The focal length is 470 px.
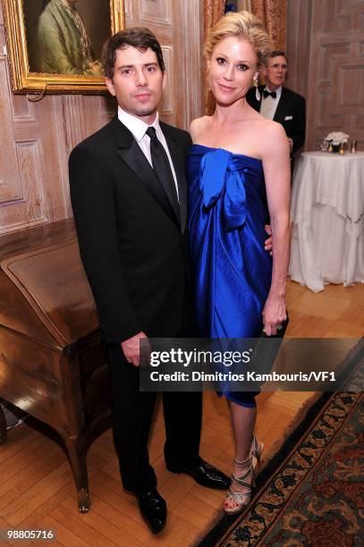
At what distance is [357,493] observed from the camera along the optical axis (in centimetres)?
219

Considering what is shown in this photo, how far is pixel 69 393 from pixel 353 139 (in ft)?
16.0

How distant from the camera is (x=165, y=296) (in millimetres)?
1782

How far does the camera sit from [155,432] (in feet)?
8.96

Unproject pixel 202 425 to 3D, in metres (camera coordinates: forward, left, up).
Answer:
(2.76, -0.12, -0.90)

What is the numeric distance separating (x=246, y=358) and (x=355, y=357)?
1.82 m

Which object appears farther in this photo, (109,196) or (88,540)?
(88,540)

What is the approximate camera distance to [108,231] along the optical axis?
159 cm

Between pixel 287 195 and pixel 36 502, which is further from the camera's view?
pixel 36 502

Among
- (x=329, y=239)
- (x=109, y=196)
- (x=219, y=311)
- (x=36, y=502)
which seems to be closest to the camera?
(x=109, y=196)

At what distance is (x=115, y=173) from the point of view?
62.4 inches

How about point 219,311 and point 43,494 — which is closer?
point 219,311

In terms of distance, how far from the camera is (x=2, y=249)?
2225 mm

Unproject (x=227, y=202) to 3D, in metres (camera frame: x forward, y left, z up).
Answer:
(1.75, -0.17, 0.26)

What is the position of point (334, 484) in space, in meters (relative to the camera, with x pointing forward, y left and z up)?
(2.25, -0.73, -1.01)

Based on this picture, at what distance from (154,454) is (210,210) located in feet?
4.76

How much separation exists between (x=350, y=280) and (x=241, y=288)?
318 cm

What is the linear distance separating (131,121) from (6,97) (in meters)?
1.09

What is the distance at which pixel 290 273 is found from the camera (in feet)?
16.1

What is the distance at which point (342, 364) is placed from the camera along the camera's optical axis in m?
3.36

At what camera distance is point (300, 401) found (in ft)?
9.73

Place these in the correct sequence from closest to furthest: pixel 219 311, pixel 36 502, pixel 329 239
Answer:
pixel 219 311 → pixel 36 502 → pixel 329 239

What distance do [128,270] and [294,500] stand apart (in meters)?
1.36
